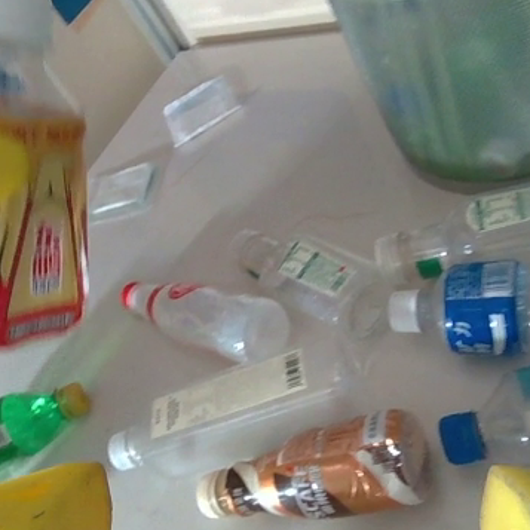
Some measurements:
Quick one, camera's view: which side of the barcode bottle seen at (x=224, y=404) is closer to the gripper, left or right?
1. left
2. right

2.

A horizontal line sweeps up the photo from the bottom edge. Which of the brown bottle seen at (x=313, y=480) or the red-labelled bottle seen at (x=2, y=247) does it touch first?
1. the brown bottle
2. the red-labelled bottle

1.

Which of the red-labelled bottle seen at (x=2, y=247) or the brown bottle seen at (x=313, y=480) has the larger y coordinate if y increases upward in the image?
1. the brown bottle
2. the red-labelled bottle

2.

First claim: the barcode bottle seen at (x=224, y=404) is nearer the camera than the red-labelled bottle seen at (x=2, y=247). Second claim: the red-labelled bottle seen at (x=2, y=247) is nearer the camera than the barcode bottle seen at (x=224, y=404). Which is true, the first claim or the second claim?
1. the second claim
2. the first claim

1.

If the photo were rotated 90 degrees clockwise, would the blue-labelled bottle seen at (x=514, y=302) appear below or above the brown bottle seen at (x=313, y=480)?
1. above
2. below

2.

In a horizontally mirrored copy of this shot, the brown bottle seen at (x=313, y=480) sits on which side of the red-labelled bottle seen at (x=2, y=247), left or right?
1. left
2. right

1.

